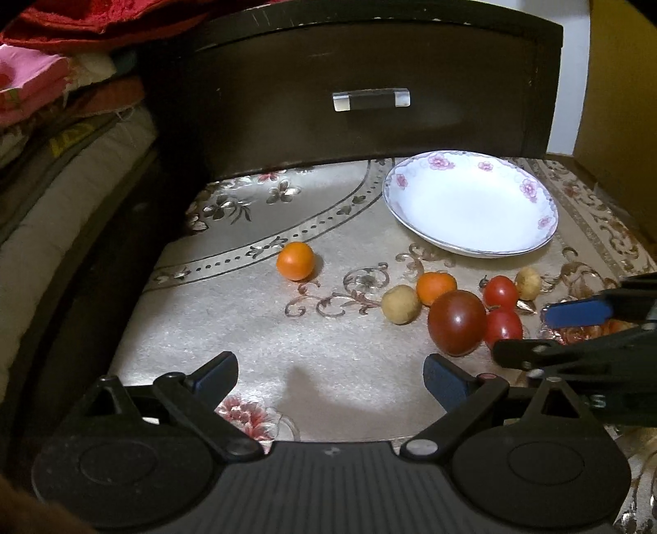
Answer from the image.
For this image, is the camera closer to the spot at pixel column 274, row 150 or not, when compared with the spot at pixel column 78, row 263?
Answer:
no
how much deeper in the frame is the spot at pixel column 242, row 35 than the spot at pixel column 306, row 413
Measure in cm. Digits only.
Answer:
6.4
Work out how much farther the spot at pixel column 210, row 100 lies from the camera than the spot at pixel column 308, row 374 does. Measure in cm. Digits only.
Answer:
10.5
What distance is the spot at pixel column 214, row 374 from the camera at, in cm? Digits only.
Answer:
11.4
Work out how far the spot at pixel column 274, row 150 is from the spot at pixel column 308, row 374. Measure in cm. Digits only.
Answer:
29.4
